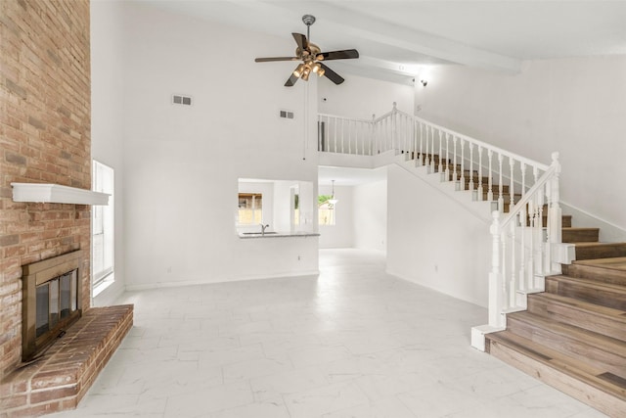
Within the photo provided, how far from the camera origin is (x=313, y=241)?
271 inches

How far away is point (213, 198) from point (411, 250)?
395cm

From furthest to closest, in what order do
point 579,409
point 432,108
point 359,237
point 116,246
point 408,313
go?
point 359,237 → point 432,108 → point 116,246 → point 408,313 → point 579,409

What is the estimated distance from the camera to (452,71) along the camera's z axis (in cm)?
712

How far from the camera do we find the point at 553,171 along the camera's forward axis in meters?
3.58

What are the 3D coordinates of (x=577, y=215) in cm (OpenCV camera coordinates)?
(387, 10, 466)

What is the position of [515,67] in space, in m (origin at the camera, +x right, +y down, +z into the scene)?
(3.53, -2.47, 5.54)

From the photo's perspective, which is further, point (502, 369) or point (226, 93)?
point (226, 93)

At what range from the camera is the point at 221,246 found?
6.07 m

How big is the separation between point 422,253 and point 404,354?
3.20 meters

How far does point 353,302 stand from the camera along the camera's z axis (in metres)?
4.75

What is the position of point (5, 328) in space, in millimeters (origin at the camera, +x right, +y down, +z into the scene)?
(-2085, 809, 2158)

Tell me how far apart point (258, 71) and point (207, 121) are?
1461 mm

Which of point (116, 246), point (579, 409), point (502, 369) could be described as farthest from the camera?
point (116, 246)

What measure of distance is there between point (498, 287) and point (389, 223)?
3699 millimetres

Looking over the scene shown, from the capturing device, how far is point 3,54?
83.8 inches

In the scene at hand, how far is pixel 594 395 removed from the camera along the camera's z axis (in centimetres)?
224

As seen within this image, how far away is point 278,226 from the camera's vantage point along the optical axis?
8.72m

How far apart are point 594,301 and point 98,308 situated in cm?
510

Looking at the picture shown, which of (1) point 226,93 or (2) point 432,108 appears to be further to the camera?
(2) point 432,108

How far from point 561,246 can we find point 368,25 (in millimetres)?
3970

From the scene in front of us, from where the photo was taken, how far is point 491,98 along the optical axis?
6.11 meters

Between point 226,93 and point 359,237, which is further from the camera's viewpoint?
point 359,237
